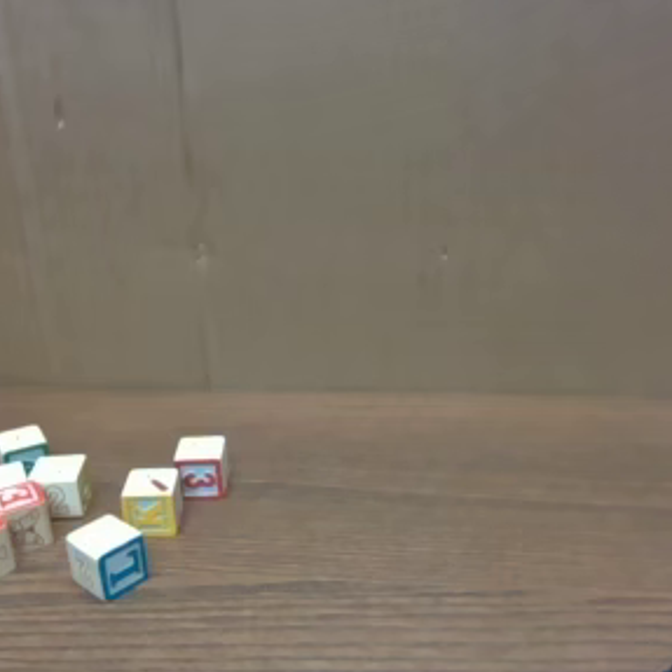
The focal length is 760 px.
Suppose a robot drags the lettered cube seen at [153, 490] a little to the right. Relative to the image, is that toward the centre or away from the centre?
toward the centre
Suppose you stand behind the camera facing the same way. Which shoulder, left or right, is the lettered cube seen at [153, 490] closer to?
left
